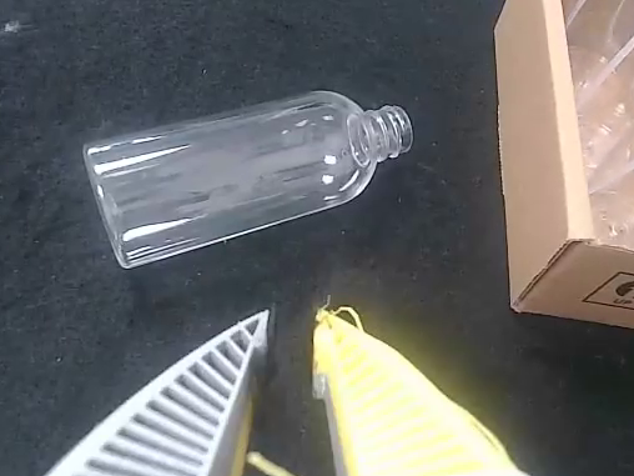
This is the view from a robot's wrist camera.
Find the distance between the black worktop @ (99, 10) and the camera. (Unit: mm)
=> I'd say 269 millimeters.
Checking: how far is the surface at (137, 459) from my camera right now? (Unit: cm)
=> Roughly 8.8 centimeters from the viewpoint.
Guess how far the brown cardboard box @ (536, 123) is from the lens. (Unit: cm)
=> 21.1 centimeters, roughly.
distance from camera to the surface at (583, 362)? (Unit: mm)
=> Around 200 millimeters.
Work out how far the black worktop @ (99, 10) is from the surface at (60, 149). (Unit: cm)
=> 8.2 centimeters or so.
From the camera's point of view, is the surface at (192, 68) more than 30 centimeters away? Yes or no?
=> no
